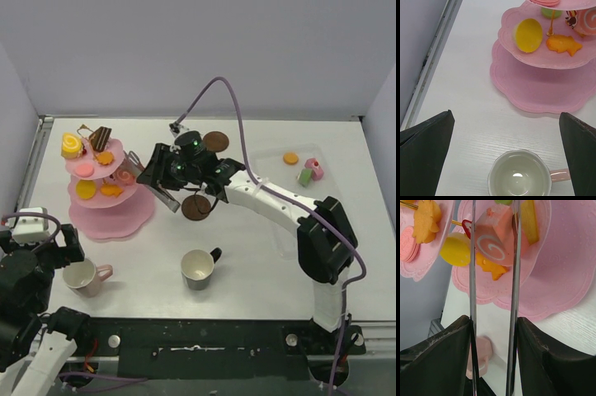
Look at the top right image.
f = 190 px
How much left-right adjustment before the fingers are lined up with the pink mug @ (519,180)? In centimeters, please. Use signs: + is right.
1.4
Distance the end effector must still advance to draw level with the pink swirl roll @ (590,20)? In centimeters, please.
21.9
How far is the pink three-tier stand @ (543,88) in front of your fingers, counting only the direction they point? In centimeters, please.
19.8
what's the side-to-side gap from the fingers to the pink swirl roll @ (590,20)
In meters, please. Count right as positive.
0.132
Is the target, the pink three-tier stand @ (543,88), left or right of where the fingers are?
right
